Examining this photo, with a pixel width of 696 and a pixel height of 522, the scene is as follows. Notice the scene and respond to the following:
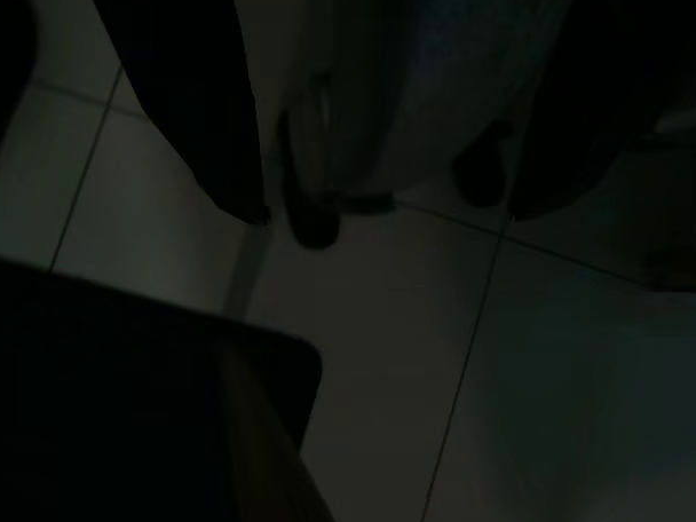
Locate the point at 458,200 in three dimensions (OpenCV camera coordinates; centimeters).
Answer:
(16.0, -8.7, 65.6)

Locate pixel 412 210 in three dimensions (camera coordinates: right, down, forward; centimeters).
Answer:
(9.2, -7.2, 64.7)

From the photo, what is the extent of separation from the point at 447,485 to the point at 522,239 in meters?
0.380

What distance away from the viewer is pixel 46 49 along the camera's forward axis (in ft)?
1.975

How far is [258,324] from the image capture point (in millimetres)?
616

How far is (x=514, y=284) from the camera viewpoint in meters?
0.667

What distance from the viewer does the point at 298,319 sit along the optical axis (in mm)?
624

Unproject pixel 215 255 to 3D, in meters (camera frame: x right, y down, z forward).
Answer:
(-0.179, -0.007, 0.613)

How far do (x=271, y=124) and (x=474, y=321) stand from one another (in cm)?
40.3

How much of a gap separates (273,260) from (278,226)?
0.157ft

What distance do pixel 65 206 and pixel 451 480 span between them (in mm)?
657

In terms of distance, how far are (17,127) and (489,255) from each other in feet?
2.176

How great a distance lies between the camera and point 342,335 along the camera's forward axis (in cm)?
63.2

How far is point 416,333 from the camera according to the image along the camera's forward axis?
0.648 meters

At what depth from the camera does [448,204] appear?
65.4 cm

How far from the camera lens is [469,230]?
65.8 centimetres

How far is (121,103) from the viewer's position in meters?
0.610

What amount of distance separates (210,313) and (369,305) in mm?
218
